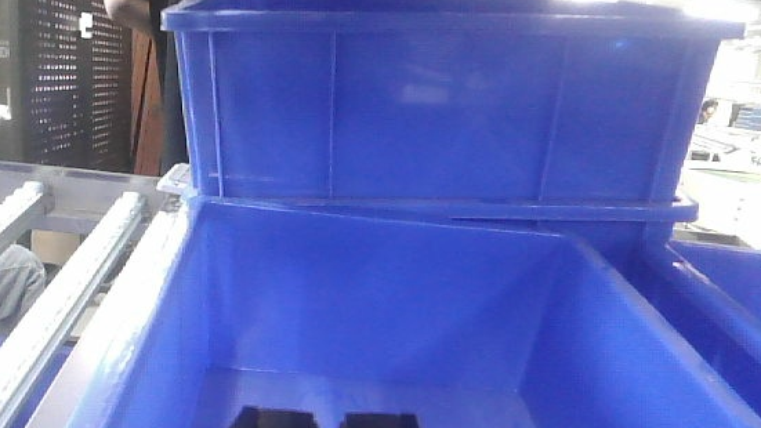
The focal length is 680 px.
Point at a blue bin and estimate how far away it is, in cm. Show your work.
Location: (394, 100)
Endpoints: (184, 100), (700, 100)
Apparent size = 700 − 184 = 516 px
Real size ≈ 42.4 cm
Depth = focal length × real size / apparent size = 680 × 42.4 / 516 = 55.9 cm
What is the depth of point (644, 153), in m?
0.584
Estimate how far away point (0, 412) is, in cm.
58.5
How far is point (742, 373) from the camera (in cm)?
45.2
